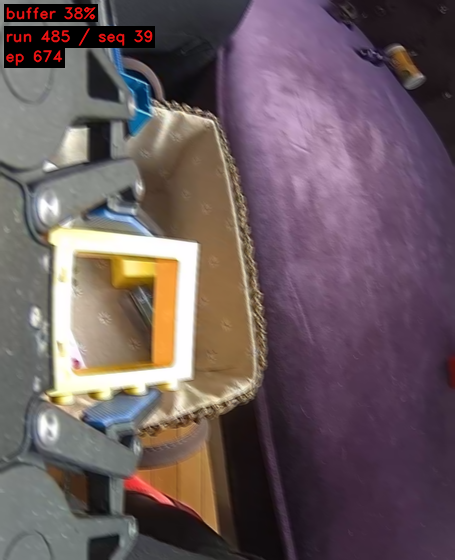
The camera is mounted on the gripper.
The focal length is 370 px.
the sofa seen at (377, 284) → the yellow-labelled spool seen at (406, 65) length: 50.4 centimeters.
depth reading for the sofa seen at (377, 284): 34.1 centimeters.
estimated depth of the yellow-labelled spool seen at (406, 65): 56.2 centimeters.
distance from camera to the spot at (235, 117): 32.4 centimeters.
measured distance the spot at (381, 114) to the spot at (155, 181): 33.4 centimeters.
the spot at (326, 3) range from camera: 51.3 centimeters.
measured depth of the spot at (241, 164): 31.1 centimeters.
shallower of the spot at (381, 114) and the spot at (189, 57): The spot at (189, 57).
